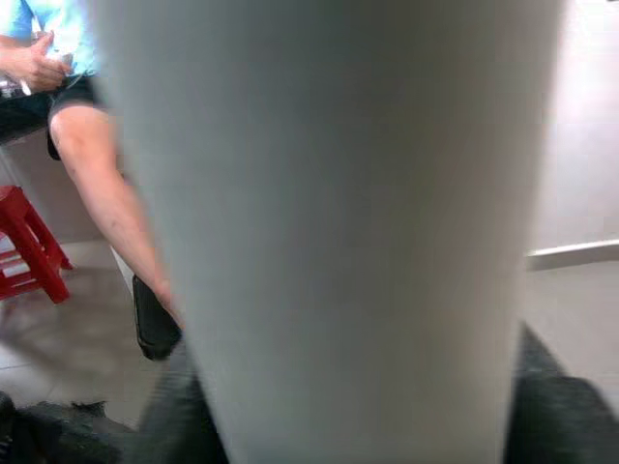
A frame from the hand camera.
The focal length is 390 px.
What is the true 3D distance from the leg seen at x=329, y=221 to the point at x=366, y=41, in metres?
I get 0.020m.
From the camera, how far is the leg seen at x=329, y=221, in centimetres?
Roughly 4.7cm.
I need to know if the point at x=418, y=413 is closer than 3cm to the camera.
No
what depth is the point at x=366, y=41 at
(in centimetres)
It's about 4.0cm away.
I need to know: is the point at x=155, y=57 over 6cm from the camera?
No
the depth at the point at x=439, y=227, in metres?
Looks like 0.048m.
